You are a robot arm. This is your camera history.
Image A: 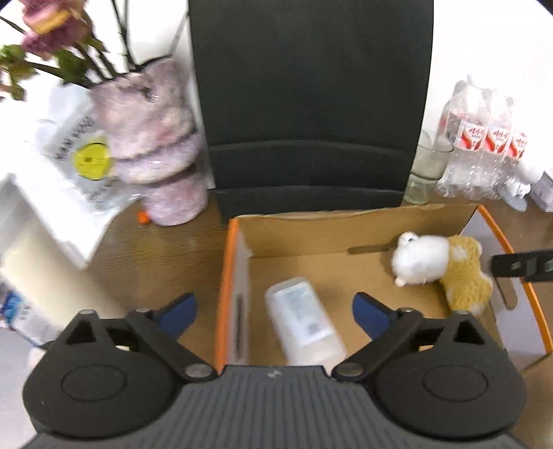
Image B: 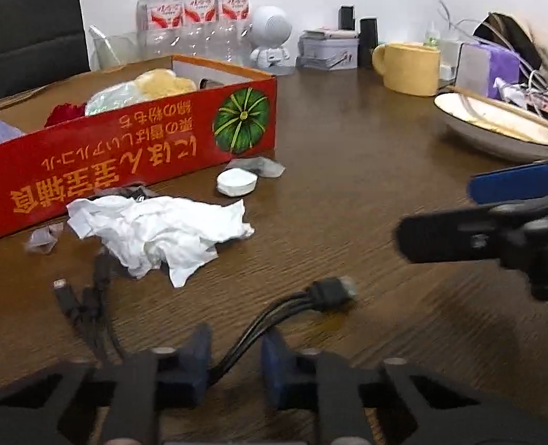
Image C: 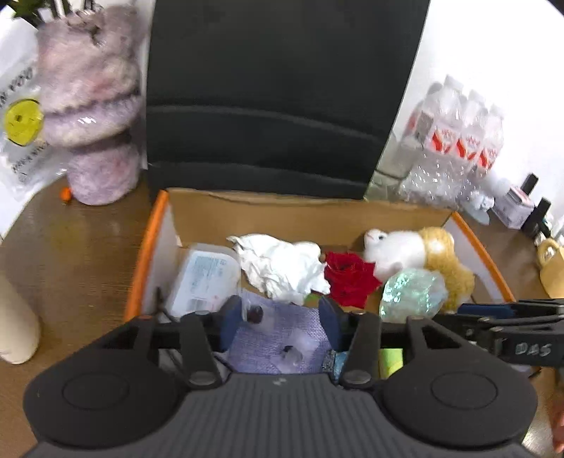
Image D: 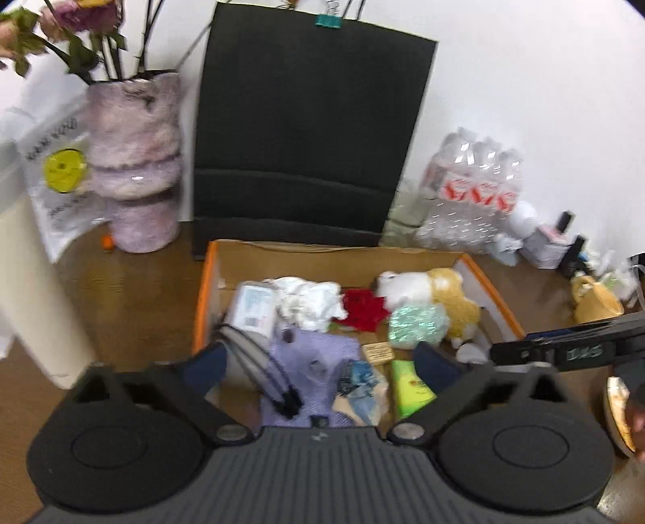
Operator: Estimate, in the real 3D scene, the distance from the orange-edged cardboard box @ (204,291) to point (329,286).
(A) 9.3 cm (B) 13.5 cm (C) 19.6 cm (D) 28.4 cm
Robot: (B)
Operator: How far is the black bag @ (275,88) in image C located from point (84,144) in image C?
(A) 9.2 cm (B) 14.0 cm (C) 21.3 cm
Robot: (C)
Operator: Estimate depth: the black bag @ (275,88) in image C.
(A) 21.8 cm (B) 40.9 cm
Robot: (A)
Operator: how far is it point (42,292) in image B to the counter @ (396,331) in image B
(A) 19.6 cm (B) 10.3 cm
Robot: (A)
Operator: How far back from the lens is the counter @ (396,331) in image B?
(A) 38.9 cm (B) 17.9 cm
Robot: (B)
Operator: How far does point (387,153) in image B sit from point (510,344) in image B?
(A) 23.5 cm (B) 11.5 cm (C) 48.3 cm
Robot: (A)
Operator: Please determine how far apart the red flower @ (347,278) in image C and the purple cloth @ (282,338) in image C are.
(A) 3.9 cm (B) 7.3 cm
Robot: (B)
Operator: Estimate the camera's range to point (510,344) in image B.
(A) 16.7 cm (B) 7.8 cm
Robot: (A)
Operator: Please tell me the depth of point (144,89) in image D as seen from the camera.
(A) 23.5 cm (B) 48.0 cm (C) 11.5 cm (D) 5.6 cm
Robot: (A)
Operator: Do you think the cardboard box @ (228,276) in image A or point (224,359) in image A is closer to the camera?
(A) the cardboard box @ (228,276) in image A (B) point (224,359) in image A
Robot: (B)
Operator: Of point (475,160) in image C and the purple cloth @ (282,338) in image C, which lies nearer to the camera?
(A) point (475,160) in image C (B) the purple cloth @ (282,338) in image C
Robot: (B)
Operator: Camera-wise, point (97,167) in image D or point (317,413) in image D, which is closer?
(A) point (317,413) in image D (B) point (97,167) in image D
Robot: (A)
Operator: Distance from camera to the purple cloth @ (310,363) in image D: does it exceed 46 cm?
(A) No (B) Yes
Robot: (A)
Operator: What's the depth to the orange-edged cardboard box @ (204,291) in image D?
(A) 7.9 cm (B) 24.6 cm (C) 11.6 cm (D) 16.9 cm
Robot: (B)
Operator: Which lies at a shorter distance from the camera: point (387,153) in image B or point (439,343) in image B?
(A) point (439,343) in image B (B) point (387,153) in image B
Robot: (A)
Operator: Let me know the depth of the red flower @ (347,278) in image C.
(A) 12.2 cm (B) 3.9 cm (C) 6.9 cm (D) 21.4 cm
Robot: (D)
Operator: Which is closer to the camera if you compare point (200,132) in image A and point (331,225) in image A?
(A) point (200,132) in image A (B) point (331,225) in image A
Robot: (B)
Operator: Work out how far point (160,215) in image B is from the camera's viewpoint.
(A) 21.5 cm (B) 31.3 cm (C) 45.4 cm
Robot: (A)
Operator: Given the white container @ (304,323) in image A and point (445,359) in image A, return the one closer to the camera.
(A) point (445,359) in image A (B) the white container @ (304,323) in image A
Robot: (A)
